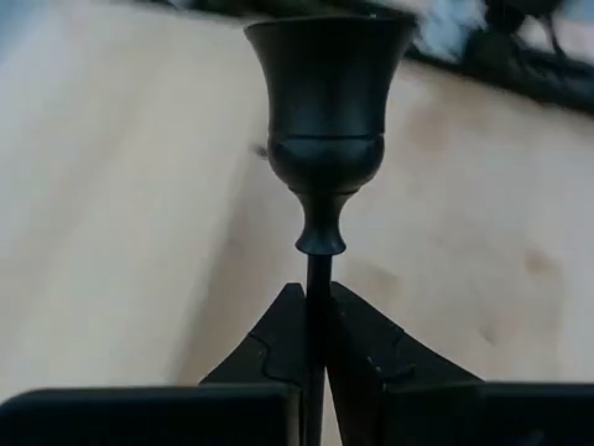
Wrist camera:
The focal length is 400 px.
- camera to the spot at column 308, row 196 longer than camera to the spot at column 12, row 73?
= no
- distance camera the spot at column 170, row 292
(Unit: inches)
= 7.8
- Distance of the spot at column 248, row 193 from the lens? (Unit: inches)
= 15.8
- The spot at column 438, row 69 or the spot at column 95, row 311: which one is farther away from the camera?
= spot at column 438, row 69
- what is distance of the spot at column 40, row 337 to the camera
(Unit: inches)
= 7.1
